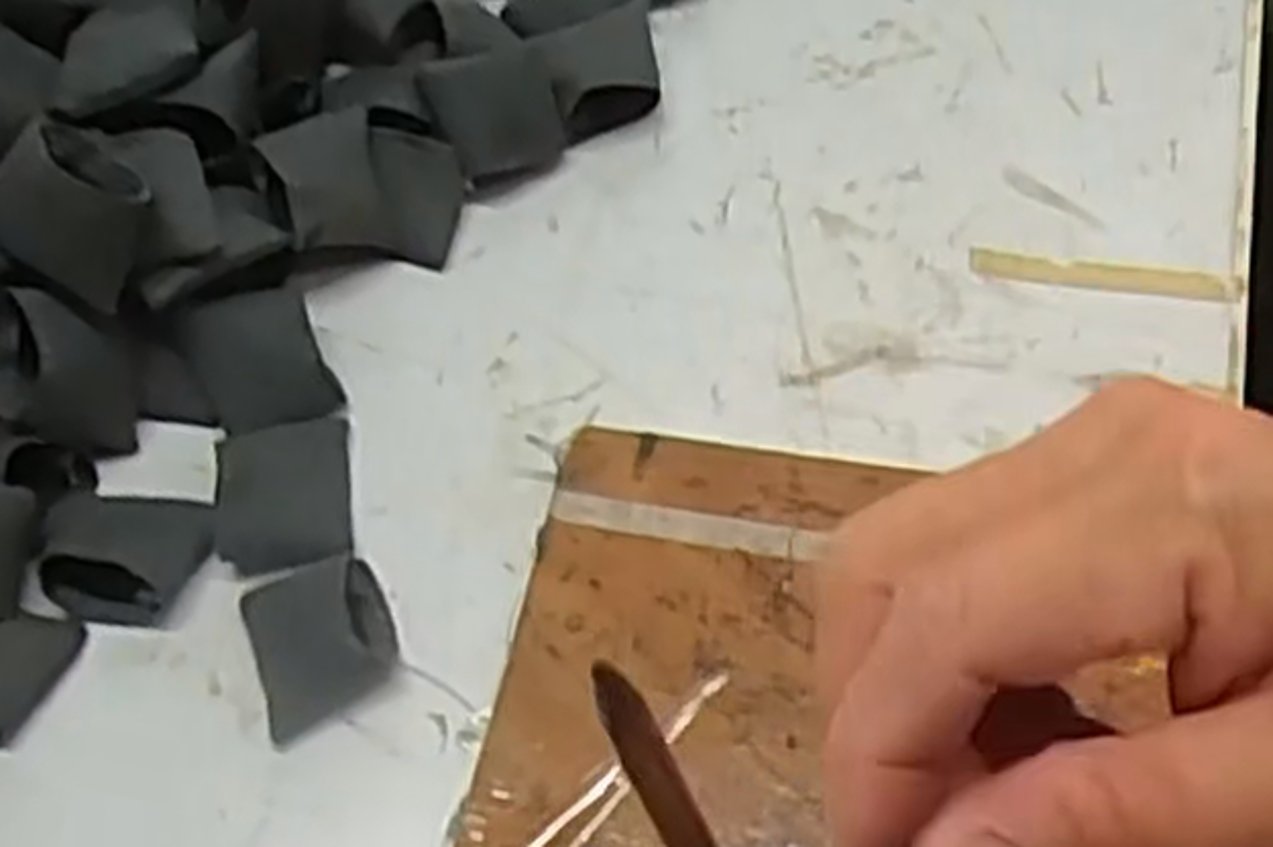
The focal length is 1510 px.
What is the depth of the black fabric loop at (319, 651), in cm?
39.2
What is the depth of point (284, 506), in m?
0.401
